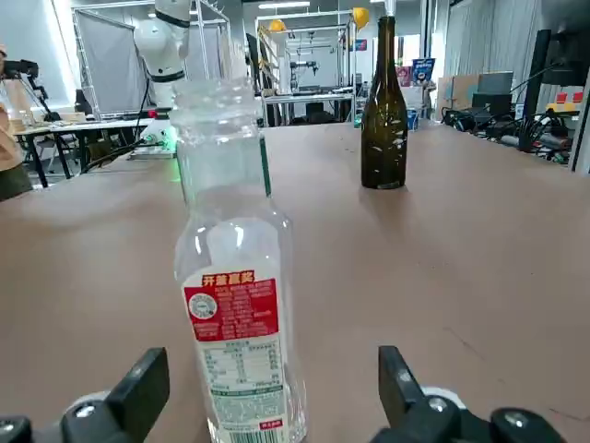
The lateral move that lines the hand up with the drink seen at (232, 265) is 1.9 cm to the left.
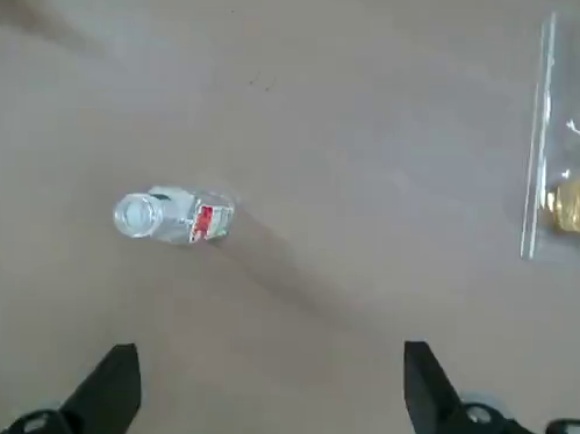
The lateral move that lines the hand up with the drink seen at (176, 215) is 11.9 cm to the left.
